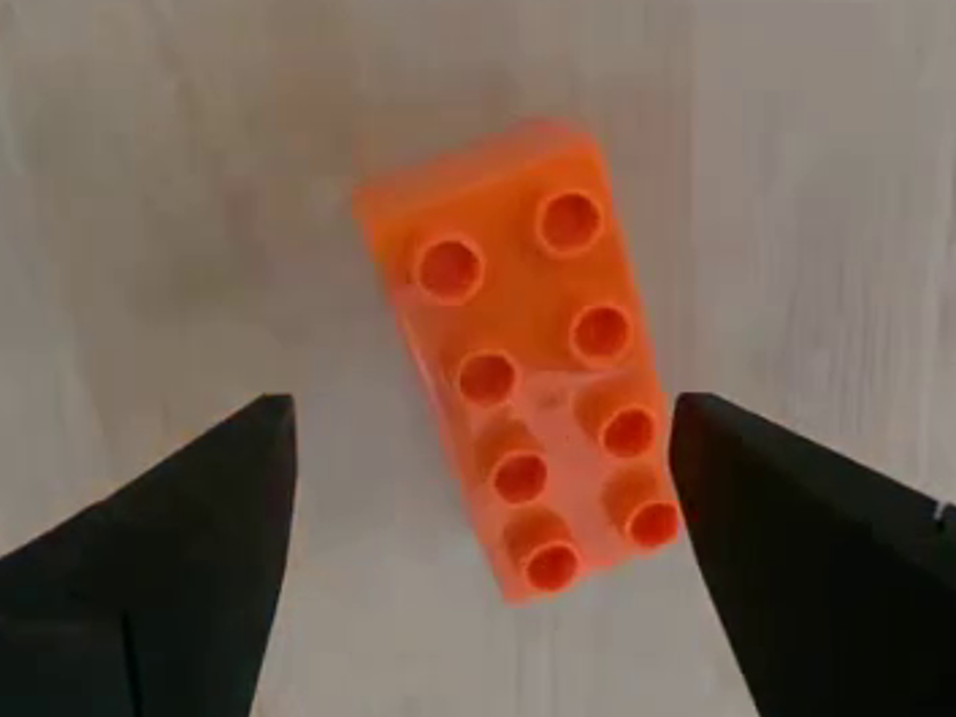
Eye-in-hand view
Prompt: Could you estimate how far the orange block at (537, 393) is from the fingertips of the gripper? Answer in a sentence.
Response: Right now, the orange block at (537, 393) is 0.9 cm from the gripper tips.

